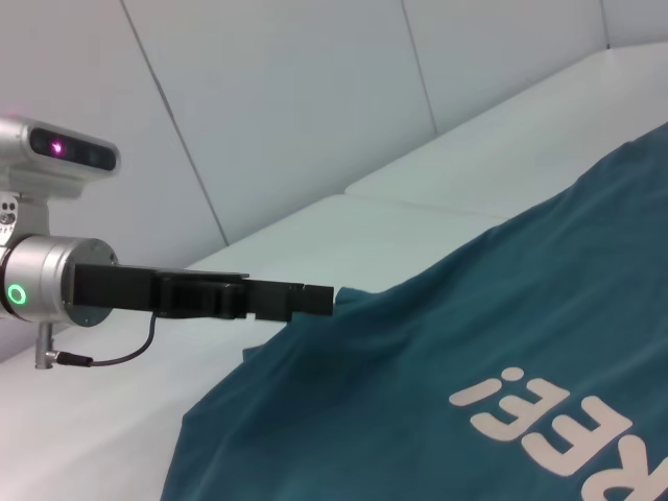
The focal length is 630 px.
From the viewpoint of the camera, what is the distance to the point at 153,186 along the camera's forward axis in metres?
0.854

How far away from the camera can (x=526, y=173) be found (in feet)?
2.395

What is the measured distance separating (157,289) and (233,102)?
563 millimetres

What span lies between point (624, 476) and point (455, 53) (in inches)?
33.37

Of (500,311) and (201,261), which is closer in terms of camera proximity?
(500,311)

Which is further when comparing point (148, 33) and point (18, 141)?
point (148, 33)

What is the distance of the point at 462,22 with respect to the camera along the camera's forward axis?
1.021 metres

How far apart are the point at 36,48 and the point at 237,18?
0.253 metres

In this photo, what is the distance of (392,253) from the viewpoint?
0.653m

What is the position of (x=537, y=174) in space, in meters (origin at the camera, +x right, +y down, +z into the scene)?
(0.222, -0.088, 0.714)

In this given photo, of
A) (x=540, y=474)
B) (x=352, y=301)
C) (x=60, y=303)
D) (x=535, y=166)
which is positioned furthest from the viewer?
(x=535, y=166)

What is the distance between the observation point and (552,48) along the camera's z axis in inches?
44.31

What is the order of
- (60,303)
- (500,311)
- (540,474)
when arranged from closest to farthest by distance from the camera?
(540,474), (60,303), (500,311)

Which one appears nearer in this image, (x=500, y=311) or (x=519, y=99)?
(x=500, y=311)

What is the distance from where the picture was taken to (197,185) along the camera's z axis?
885 mm

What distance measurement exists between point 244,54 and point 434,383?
606mm

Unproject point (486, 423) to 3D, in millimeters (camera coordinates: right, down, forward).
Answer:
(85, 98, 367)

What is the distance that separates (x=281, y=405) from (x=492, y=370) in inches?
5.82

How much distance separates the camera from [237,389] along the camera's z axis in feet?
1.590

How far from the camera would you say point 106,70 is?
2.586ft

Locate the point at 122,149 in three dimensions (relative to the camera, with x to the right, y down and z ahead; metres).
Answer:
(-0.280, -0.133, 0.823)

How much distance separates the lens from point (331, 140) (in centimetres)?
96.5

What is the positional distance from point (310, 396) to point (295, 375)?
0.031 metres
